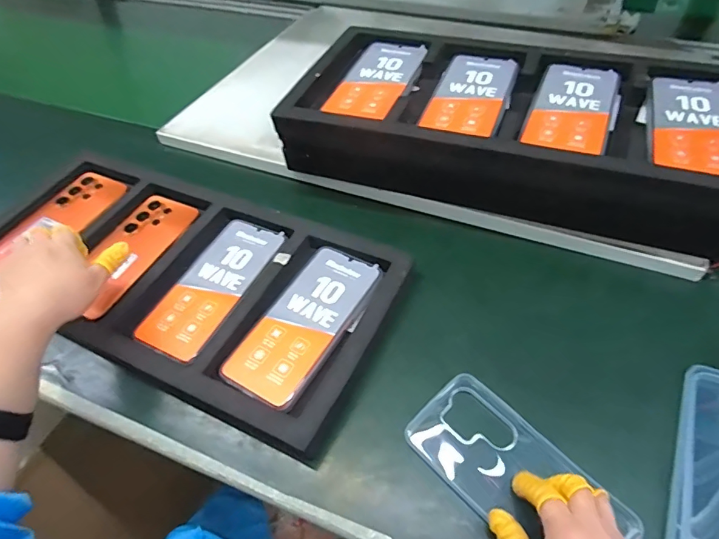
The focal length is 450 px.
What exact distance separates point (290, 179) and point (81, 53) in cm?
107.9

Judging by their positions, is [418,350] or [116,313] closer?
[418,350]

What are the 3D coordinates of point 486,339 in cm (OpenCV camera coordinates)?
(12.4, 6.9, 43.3)

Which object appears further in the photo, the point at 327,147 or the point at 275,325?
the point at 327,147

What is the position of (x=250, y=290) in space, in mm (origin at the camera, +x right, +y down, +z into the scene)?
(-109, 22, 465)

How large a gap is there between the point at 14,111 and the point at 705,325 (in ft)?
3.27

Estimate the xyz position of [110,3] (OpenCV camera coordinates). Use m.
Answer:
(-0.587, -0.626, 1.138)

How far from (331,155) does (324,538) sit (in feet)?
1.61

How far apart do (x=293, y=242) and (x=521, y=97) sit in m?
0.30

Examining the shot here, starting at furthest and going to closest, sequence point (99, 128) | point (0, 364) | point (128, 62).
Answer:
point (128, 62)
point (99, 128)
point (0, 364)

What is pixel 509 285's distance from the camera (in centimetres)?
46.3

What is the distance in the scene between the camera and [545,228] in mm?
480

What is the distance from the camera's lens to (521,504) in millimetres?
330

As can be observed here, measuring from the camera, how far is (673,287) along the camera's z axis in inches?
16.94

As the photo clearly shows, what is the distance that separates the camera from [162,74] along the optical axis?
1240mm

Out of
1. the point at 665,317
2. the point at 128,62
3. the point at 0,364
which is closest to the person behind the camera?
the point at 0,364

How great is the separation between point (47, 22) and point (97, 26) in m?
0.15

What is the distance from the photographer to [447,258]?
494 millimetres

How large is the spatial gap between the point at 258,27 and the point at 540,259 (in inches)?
35.39

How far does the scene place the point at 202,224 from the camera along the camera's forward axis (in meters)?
0.54

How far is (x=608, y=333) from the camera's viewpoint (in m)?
0.42

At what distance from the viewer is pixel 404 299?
456mm
